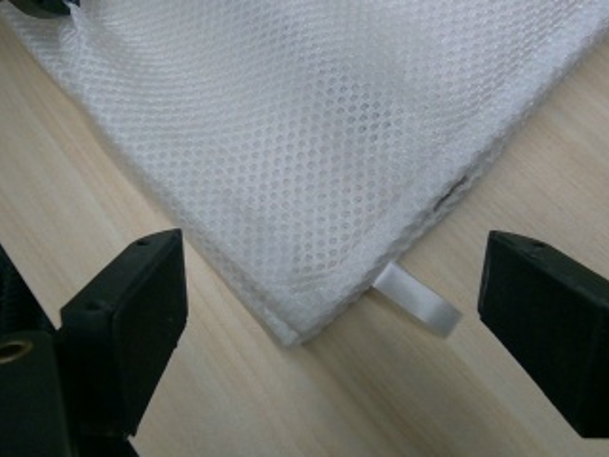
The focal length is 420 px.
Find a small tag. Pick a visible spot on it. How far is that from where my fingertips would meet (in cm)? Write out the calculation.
Where the fingertips would meet: pixel (329, 252), depth ≈ 11.2 cm
Small tag: pixel (396, 282), depth ≈ 14.4 cm
Forward = object depth − fingertip depth = 14.4 − 11.2 = 3.2 cm
Right of the fingertips ≈ 2.6 cm
Down from the fingertips ≈ 1.3 cm
Straight-line distance = √(forward² + right² + down²) = √(3.2² + 2.6² + 1.3²) = 4.3 cm
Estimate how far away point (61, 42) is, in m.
0.182
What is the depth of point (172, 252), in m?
0.088
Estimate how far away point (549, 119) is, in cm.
14.7
